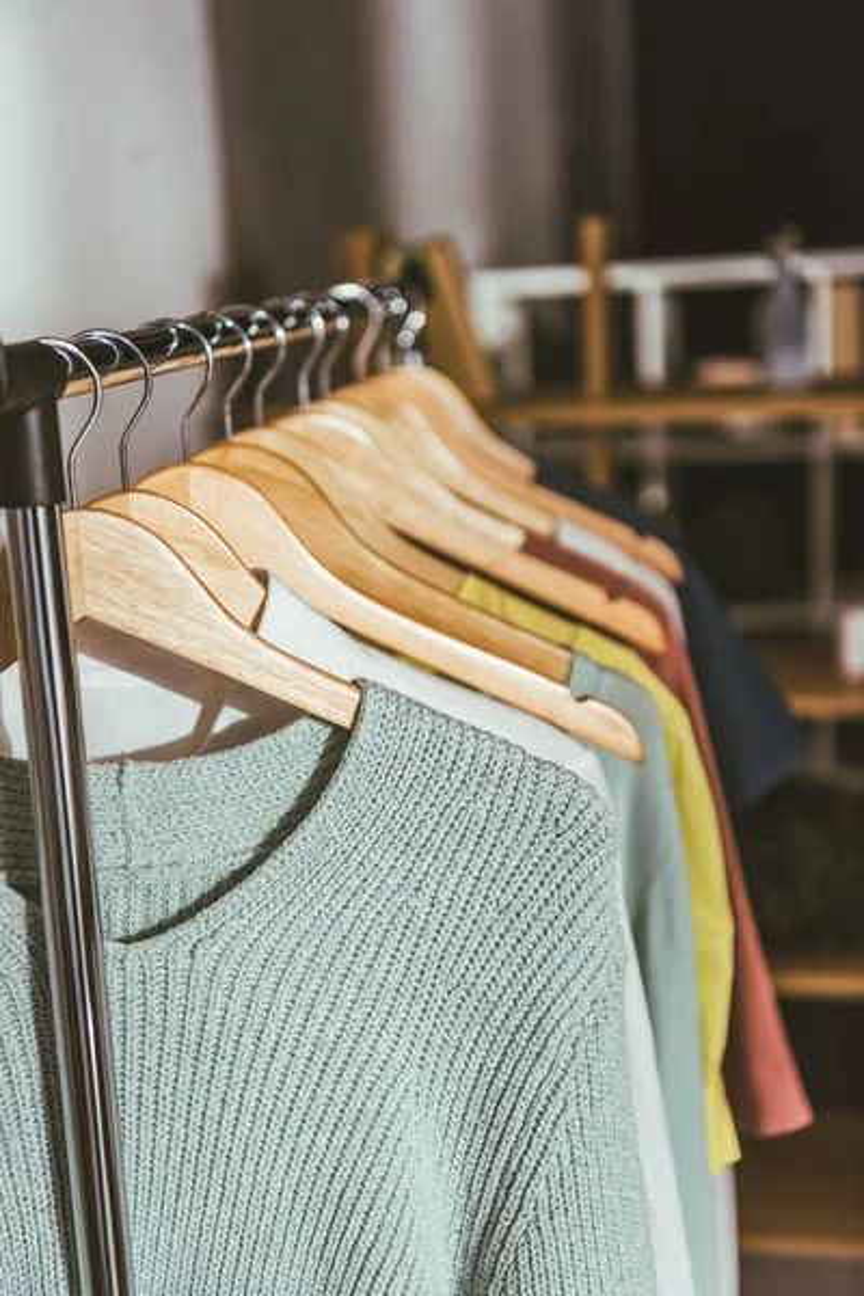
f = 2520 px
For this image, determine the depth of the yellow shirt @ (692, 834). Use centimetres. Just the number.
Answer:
147.6
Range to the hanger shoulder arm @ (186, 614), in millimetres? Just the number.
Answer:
1165
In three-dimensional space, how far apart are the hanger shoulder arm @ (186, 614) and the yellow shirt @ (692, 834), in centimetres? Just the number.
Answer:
42.8
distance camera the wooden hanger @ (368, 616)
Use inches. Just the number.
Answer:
50.9
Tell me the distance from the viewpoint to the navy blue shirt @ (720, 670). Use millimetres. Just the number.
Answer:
1748
